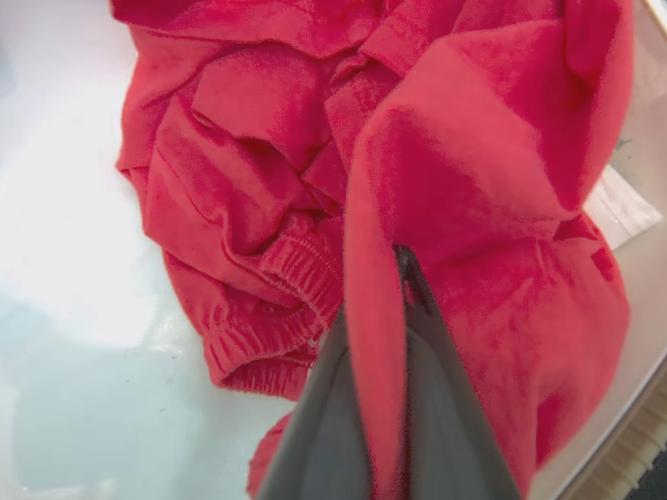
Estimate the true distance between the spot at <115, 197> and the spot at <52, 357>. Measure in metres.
approx. 0.066m
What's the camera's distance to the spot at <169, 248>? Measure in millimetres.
approx. 147mm
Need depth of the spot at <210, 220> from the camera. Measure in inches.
approx. 5.4in
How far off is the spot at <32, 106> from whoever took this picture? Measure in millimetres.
approx. 138mm
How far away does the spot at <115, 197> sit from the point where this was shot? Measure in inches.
approx. 6.4in
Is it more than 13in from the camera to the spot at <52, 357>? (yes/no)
no
